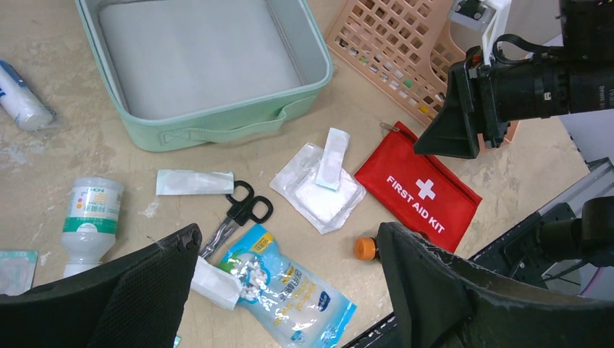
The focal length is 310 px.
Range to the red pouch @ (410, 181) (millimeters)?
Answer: From the lens, the red pouch @ (410, 181) is about 466 mm away.
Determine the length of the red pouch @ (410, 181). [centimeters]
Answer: Measured end to end, the red pouch @ (410, 181) is approximately 18.7 cm.
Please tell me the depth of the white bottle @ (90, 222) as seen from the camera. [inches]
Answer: The white bottle @ (90, 222) sits 11.7 in from the camera.
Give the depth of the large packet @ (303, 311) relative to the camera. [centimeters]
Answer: The large packet @ (303, 311) has a depth from the camera of 36.8 cm.
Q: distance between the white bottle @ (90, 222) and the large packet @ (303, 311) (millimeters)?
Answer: The 3D distance between the white bottle @ (90, 222) and the large packet @ (303, 311) comes to 244 mm.
